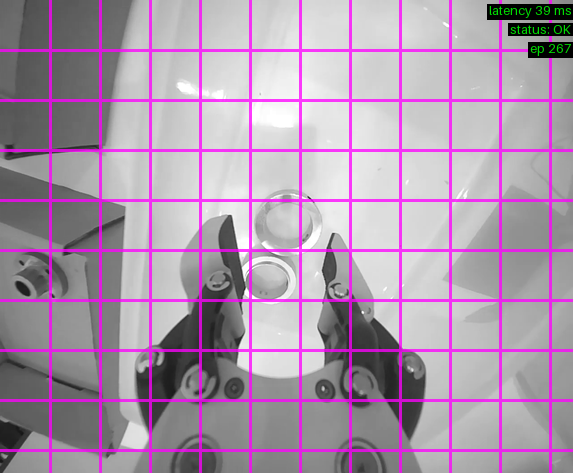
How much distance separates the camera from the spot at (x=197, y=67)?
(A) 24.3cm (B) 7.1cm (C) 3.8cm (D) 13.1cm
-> D
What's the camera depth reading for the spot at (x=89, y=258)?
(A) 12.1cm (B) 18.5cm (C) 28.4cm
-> A
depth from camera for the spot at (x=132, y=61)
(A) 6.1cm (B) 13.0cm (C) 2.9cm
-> B
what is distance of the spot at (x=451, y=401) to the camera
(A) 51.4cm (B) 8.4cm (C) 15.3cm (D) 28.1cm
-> D
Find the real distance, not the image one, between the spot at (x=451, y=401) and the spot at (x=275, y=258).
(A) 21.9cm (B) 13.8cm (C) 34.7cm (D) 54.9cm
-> C
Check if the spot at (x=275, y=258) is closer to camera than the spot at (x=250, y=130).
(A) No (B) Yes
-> A
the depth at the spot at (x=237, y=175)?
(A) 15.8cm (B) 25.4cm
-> A
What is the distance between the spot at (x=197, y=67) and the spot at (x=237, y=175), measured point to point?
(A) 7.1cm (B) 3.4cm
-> A
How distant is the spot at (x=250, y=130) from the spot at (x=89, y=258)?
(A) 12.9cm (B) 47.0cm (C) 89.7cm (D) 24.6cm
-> A
